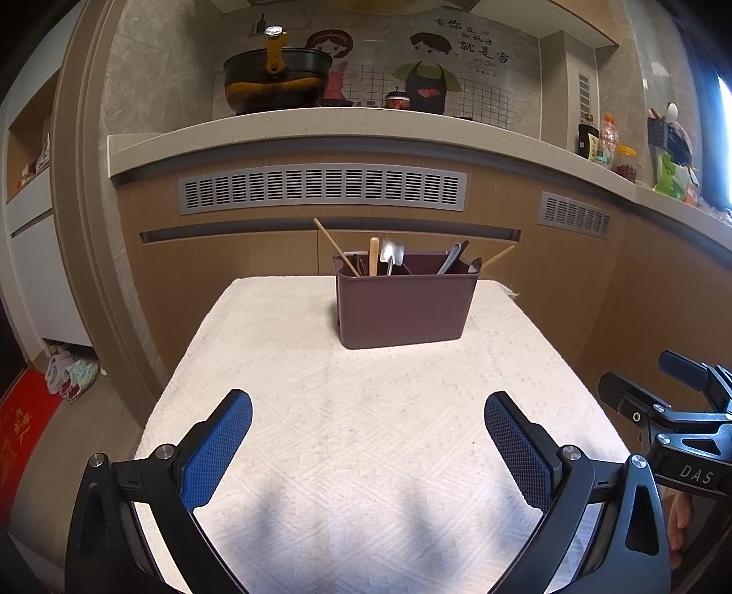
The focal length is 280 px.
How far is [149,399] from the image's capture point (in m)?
0.59

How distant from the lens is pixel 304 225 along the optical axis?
21.01 inches

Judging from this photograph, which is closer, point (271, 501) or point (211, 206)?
point (271, 501)

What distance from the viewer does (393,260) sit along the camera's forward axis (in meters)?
0.39

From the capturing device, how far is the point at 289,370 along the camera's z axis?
326mm

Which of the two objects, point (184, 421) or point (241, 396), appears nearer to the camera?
point (241, 396)

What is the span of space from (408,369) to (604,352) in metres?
0.79

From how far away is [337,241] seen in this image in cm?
54.7

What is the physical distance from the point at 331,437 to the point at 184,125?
101.3 cm

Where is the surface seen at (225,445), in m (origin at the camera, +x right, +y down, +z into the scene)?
(-0.051, 0.049, 0.083)

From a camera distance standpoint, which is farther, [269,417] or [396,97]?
[396,97]

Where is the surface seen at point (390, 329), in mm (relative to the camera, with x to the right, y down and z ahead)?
(30, 27, 364)

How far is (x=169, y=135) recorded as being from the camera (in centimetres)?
37.2

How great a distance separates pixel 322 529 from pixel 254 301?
0.38 m

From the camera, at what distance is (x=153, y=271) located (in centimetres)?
53.8

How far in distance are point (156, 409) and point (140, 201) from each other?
0.50 meters

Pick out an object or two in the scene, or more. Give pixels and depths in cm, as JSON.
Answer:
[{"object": "metal spoon", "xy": [392, 253], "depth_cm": 39.3}, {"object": "white woven cloth", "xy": [366, 434], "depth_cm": 25.6}]

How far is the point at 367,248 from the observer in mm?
558
